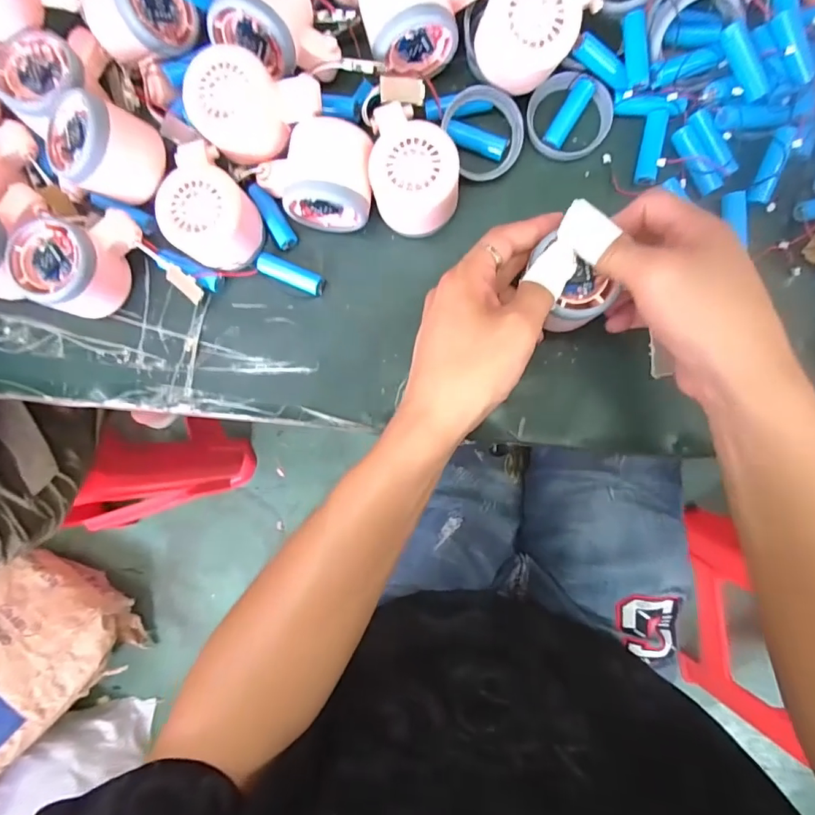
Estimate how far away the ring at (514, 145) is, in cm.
34.7
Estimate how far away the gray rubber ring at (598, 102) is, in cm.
34.9
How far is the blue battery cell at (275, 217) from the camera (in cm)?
36.2
